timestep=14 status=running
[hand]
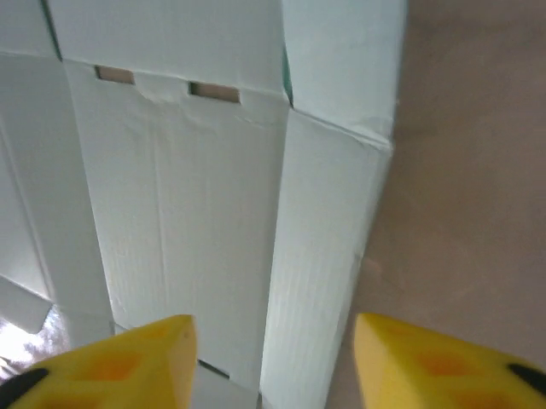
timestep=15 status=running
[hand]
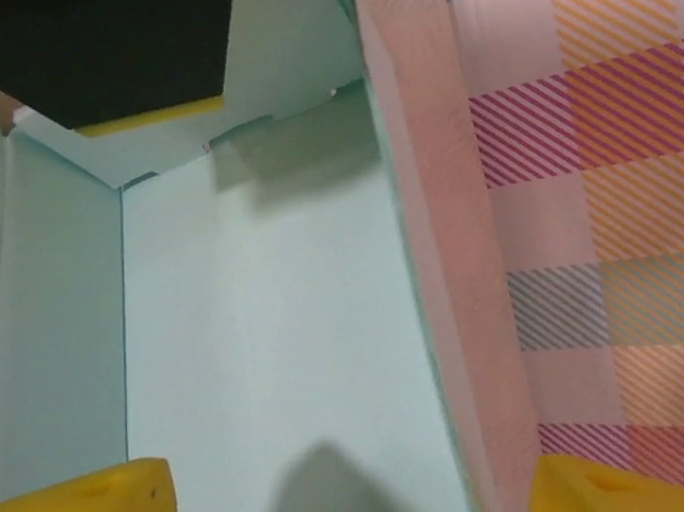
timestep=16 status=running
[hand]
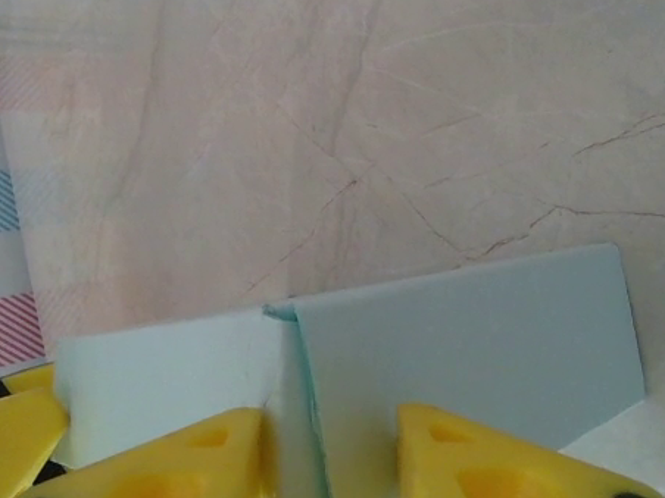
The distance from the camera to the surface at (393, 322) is 10 cm.
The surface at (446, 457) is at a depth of 7 cm.
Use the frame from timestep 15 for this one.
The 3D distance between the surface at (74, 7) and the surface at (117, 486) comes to 8 cm.
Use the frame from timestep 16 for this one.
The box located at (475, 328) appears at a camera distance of 12 cm.
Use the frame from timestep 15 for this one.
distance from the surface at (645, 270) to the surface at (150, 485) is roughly 53 cm
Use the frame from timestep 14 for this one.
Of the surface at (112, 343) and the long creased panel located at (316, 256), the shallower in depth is the surface at (112, 343).
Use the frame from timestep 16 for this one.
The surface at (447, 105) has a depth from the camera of 18 cm.
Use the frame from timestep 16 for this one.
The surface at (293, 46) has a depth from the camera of 24 cm.
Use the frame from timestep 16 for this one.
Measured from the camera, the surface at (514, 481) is 7 cm away.
